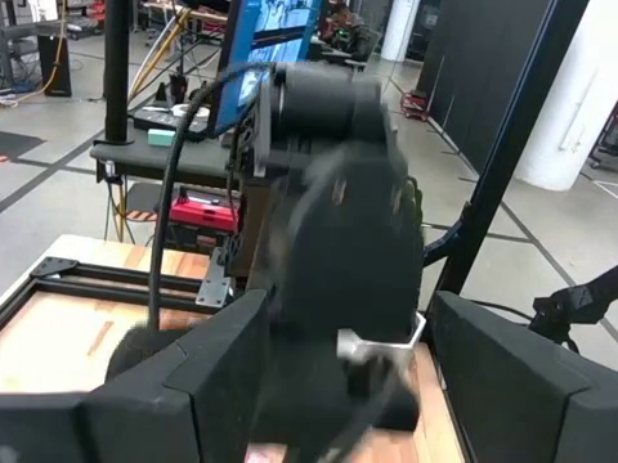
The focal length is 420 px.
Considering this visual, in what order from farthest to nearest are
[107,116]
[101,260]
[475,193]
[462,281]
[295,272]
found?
[107,116] > [101,260] > [462,281] > [475,193] > [295,272]

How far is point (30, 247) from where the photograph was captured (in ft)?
6.857

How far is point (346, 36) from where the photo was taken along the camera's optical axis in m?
3.956

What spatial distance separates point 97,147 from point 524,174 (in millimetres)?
4158

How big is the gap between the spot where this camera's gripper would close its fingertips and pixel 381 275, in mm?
60

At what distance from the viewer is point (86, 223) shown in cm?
235.6

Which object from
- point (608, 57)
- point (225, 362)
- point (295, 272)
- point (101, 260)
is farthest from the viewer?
point (608, 57)

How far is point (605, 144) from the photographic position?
5.001 meters

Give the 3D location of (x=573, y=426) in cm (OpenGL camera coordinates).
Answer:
(3.7, -2.7, -5.6)

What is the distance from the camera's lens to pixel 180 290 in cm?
78.7

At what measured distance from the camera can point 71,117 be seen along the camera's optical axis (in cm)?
360.2

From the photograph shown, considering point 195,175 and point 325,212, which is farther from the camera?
point 195,175

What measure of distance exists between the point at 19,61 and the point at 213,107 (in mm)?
4035

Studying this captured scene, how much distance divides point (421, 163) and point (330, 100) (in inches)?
159.28

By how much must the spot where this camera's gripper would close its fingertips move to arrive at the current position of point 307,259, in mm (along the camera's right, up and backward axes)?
(-12, 9, -52)

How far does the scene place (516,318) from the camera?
0.882 metres

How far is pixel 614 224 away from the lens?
12.183 ft

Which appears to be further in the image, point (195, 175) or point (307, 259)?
point (195, 175)

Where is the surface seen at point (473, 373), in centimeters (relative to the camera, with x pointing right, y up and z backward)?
(3.4, -2.9, -8.4)

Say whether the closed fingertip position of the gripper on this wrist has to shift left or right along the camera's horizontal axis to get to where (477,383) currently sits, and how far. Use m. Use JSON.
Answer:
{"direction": "right", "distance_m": 0.022}

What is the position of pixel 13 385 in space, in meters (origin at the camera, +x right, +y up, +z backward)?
(-0.409, -0.213, -0.574)

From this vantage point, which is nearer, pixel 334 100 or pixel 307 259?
pixel 307 259

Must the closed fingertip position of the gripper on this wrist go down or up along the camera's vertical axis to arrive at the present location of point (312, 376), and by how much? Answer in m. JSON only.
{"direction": "down", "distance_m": 0.040}

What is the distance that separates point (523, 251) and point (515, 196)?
1087mm

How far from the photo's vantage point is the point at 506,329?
8.0 cm

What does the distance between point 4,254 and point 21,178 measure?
83.0 centimetres
